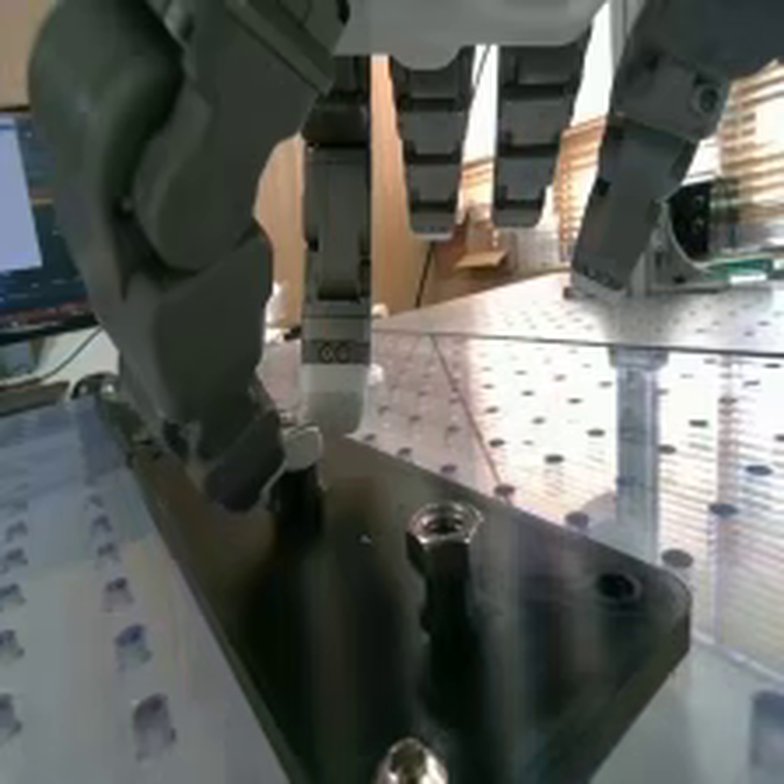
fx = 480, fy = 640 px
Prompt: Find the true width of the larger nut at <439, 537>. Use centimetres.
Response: 1.1 cm

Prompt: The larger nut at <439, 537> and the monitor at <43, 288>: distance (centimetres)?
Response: 106.2 cm

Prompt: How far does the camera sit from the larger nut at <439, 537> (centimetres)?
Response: 8.3 cm

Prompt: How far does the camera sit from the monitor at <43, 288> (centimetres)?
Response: 89.1 cm

